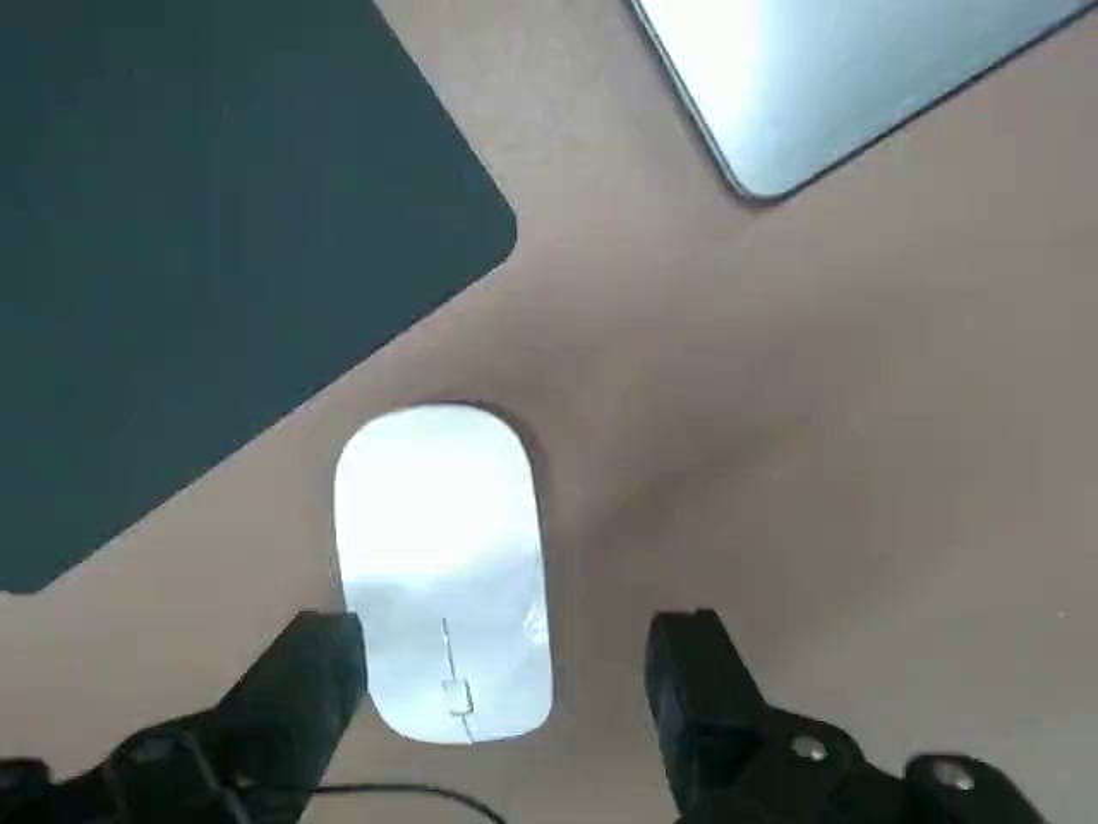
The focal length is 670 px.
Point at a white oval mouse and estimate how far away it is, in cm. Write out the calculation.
Position in the image: (436, 502)
Edges: (343, 586), (542, 563)
Size in the image = sqrt((542 - 343)**2 + (586 - 563)**2) = 200 px
Physical size ~ 6.0 cm
Depth = focal length * physical size / size in the image = 670 * 6.0 / 200 = 20.1 cm
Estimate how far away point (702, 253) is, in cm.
18.5
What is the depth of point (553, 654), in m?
0.22
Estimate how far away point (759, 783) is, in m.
0.09
